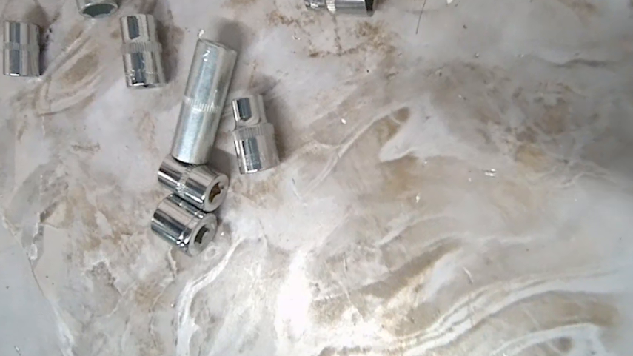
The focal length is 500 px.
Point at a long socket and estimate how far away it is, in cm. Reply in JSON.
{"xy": [213, 60], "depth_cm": 20.4}
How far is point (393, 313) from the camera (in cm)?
19.7
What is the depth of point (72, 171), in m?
0.256
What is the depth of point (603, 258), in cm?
16.8
